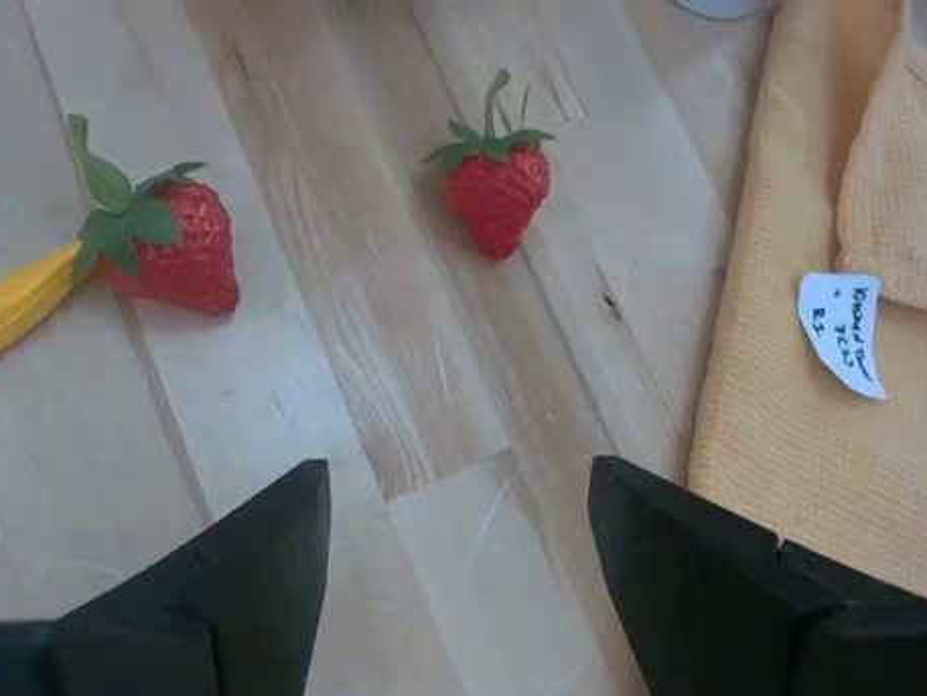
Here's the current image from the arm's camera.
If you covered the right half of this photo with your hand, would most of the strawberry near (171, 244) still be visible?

yes

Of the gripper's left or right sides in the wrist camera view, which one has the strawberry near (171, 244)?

left

